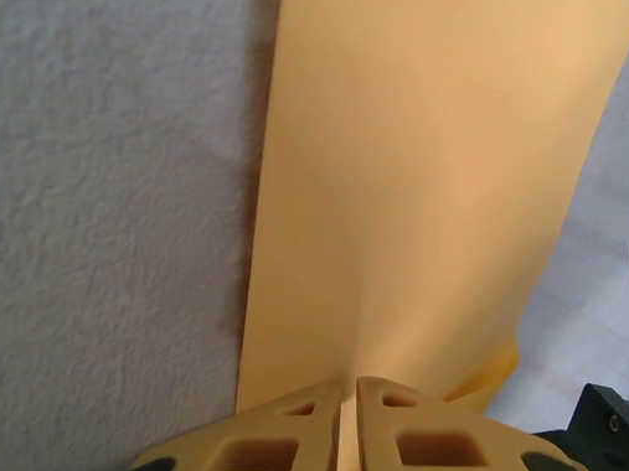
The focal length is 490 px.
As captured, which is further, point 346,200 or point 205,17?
point 346,200

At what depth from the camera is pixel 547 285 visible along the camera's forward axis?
0.499 feet

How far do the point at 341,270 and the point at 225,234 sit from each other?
26 millimetres

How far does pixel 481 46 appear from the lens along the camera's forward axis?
7.5 cm

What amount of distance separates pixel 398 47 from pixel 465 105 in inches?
0.84

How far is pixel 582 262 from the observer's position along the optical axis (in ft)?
0.533

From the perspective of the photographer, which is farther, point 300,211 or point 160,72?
point 300,211

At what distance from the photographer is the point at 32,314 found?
4.9 centimetres

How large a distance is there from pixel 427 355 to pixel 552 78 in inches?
2.69

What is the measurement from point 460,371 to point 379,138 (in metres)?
0.093

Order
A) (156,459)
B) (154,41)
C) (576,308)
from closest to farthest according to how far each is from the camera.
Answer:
(154,41) → (156,459) → (576,308)

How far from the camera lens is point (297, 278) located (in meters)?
0.073

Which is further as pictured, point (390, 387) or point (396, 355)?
point (396, 355)

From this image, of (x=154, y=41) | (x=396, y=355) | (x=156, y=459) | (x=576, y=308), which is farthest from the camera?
(x=576, y=308)

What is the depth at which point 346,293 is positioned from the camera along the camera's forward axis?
0.084 metres

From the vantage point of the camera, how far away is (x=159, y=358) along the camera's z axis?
0.062 meters

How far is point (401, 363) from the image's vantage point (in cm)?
11.0

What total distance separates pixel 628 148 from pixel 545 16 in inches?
3.10

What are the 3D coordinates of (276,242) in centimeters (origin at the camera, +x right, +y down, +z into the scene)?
(-0.5, 0.1, 6.7)

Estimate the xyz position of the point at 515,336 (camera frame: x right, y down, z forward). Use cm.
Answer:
(6.7, 3.3, 15.7)

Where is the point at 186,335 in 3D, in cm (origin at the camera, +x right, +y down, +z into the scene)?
(-1.6, 1.3, 6.3)

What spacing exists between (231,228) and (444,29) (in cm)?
4.2

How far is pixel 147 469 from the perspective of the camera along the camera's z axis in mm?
64
